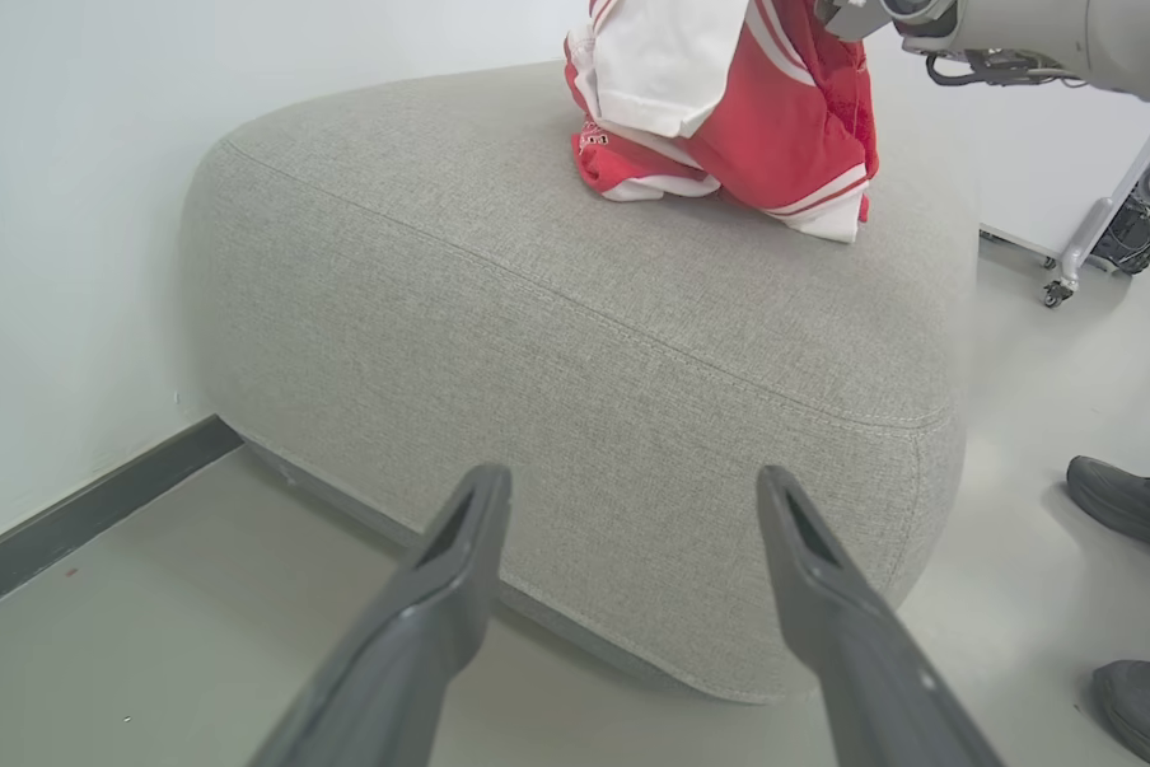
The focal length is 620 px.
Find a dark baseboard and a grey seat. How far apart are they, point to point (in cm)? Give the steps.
Dark baseboard: pixel (0, 564), depth ~ 44.9 cm
Grey seat: pixel (571, 309), depth ~ 34.7 cm
Gap in the image plane ~ 47.6 cm
Depth gap = 44.9 - 34.7 = 10.2 cm
Straight-line distance = sqrt(gap in the image plane**2 + depth gap**2) = sqrt(47.6**2 + 10.2**2) = 48.7 cm
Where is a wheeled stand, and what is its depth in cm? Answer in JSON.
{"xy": [1089, 234], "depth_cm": 145.1}
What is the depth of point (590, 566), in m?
0.405
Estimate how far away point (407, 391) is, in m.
0.390
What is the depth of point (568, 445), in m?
0.363
